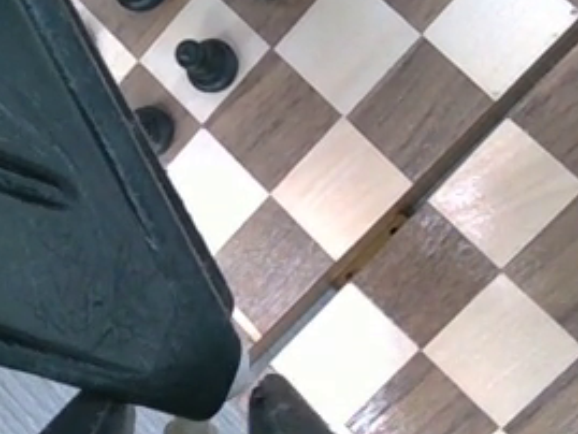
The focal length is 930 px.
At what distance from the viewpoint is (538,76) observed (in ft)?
0.853

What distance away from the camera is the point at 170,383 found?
0.128 meters

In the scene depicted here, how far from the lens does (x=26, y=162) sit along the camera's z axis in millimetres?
117

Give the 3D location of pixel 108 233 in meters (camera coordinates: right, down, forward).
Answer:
(-0.024, 0.002, 0.121)

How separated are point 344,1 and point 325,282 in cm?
8.0

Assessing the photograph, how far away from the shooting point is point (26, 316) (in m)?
0.121

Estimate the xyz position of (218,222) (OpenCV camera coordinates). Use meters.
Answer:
(-0.022, 0.002, 0.278)

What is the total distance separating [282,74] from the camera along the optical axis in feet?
0.901

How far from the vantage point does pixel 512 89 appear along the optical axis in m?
0.258

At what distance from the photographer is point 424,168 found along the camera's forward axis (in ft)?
0.860

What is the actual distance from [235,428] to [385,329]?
0.071m

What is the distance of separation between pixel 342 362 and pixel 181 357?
0.471ft

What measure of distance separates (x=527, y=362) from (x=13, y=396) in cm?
17.9

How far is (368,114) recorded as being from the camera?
0.267 m

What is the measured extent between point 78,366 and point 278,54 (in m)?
0.168

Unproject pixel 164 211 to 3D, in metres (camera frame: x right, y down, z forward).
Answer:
(-0.017, -0.001, 0.122)

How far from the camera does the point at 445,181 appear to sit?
0.260 meters
